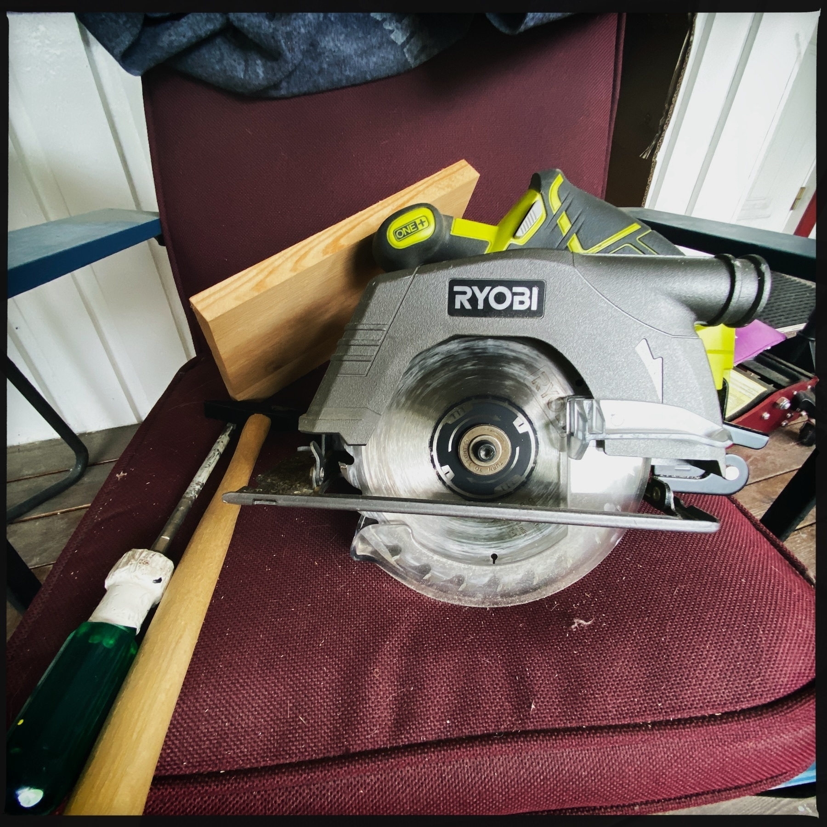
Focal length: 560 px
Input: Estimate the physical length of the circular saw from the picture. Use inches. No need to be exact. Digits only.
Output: 14
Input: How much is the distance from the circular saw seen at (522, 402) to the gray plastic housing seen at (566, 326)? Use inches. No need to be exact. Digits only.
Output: 2
